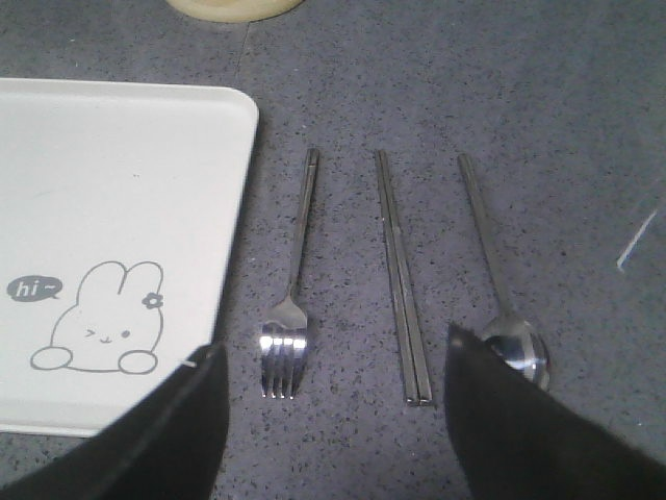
Operator: Gripper fingertips to the white plate near [123, 174], straight line: more than 13 centimeters? Return a boolean.
Robot: true
Operator: Which way must the spoon near [510, 333] move, left or right in the image, to line up with the gripper?
Robot: left
Operator: The fork near [283, 341] is the target. Which way does the spoon near [510, 333] have to move in the image to reach it, right or left?
Robot: left
